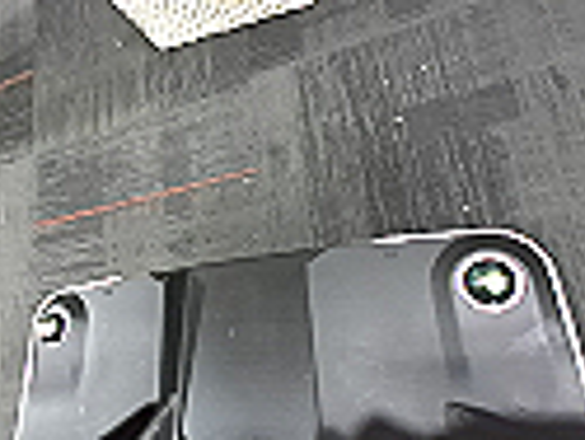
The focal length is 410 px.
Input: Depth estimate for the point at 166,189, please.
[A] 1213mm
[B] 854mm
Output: B
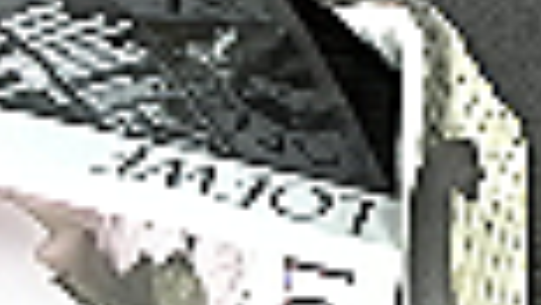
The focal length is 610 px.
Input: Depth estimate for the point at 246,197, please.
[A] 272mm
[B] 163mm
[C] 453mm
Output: A
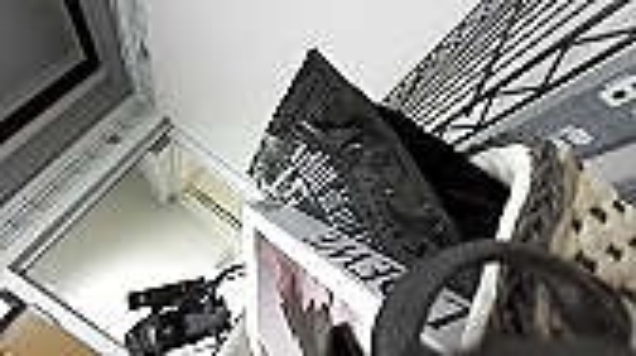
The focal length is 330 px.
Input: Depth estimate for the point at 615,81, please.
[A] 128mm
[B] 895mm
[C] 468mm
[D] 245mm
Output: C
